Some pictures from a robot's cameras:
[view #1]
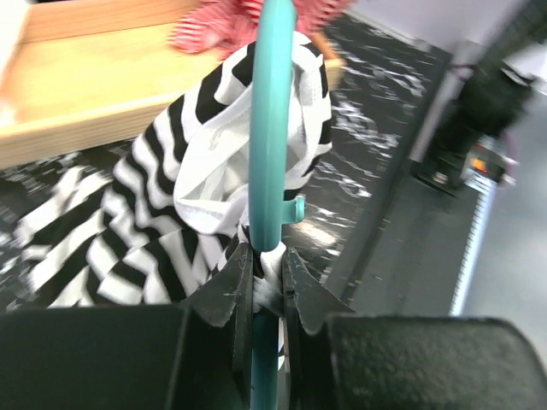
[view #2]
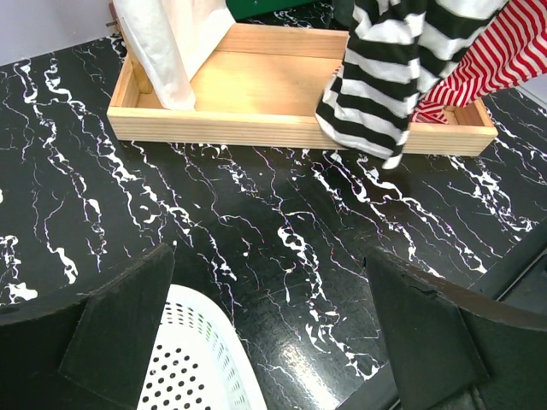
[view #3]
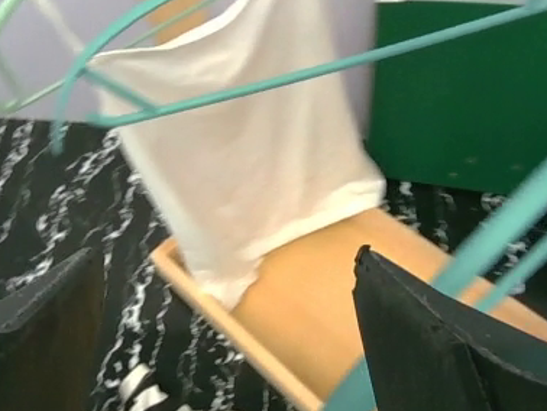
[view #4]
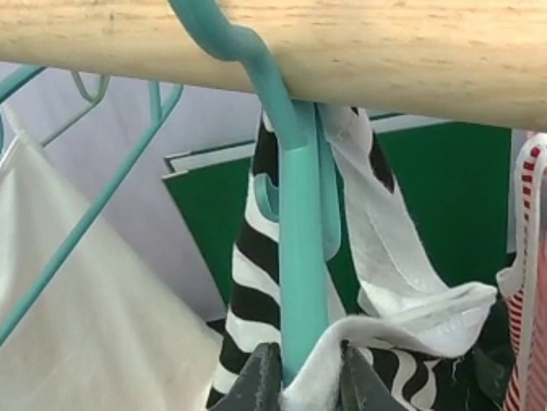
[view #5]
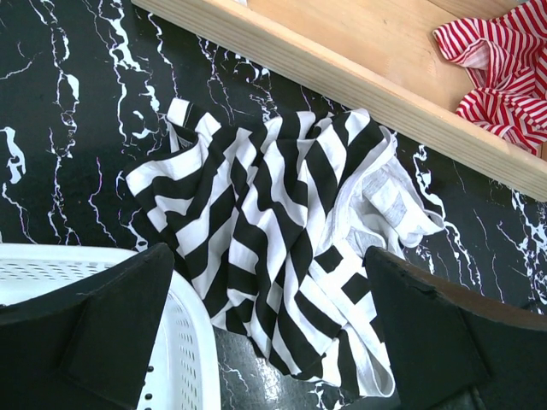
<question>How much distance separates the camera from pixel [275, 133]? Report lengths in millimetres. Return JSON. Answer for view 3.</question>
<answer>{"value_mm": 596}</answer>
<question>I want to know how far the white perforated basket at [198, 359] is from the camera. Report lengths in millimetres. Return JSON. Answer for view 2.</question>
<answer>{"value_mm": 348}</answer>
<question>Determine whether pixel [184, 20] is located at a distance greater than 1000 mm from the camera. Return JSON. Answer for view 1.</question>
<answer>{"value": false}</answer>
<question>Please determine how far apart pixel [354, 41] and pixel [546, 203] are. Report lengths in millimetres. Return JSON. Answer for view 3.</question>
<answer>{"value_mm": 497}</answer>
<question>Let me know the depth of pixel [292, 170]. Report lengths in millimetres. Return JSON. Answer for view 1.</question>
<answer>{"value_mm": 148}</answer>
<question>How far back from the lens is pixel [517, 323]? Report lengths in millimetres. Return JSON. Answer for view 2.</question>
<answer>{"value_mm": 63}</answer>
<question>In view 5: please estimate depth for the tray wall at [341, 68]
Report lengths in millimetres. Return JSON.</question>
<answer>{"value_mm": 342}</answer>
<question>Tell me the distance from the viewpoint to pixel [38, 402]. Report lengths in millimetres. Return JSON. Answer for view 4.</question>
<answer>{"value_mm": 550}</answer>
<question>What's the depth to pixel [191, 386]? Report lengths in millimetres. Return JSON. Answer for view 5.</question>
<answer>{"value_mm": 236}</answer>
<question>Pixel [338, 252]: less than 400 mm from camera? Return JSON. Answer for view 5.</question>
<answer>{"value": true}</answer>
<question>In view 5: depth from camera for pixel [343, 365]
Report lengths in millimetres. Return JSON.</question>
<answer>{"value_mm": 280}</answer>
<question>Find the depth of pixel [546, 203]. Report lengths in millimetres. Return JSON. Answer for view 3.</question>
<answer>{"value_mm": 221}</answer>
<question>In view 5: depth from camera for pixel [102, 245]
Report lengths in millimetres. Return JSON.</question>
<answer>{"value_mm": 292}</answer>
